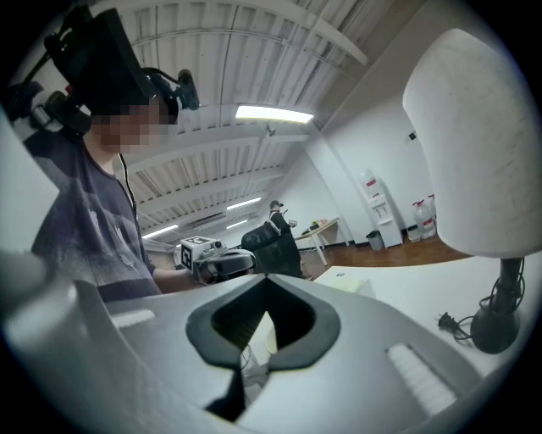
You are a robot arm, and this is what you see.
Where along the depth axis is point 334,137, counting from the camera, in centimeters? Round it.
roughly 228 centimetres
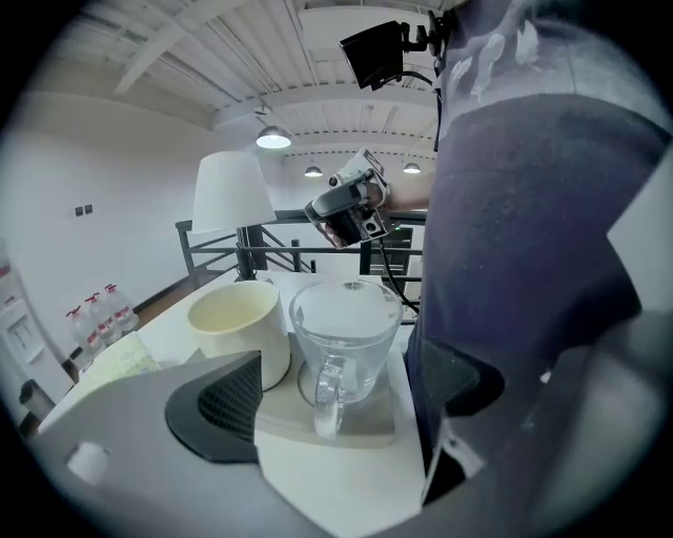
Where along the depth axis is point 224,276, counting from the camera, in centimeters? Round it.
roughly 52 centimetres
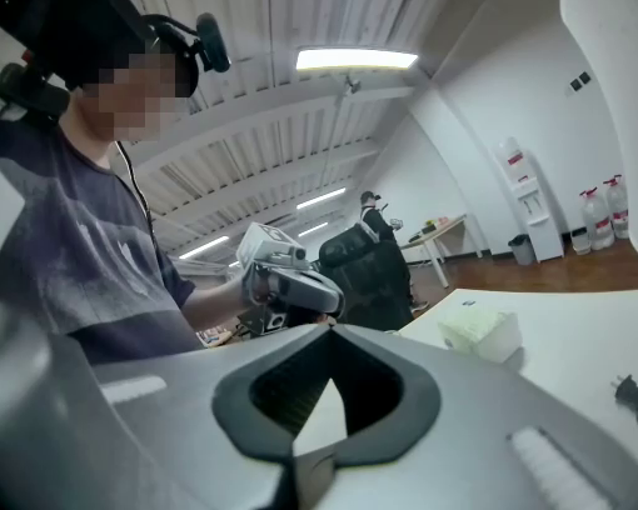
Where along the depth axis is point 294,174, counting from the camera, in centimeters? Round it.
roughly 327 centimetres
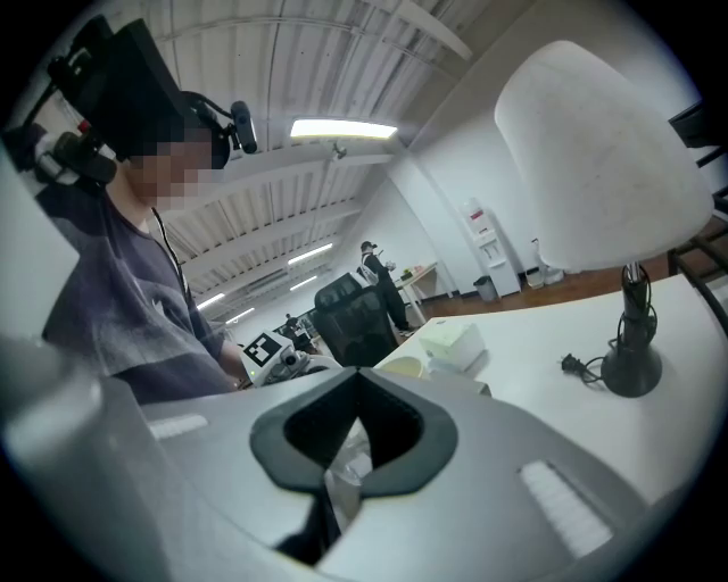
Where along the depth axis is point 246,333, counting from the camera, in centimeters? Round it.
roughly 416 centimetres
